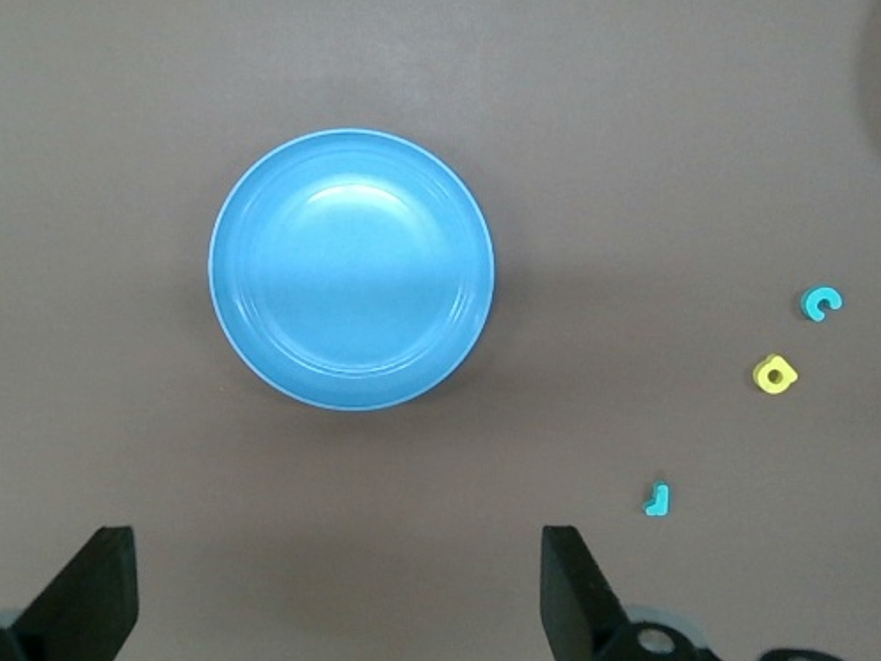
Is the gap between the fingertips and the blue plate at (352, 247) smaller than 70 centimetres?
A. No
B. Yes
B
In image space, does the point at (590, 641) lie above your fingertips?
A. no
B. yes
A
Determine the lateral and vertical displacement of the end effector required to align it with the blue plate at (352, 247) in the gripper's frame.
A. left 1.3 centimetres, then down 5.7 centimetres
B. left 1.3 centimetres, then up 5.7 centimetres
B
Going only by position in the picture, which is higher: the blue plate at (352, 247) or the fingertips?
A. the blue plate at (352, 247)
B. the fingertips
A
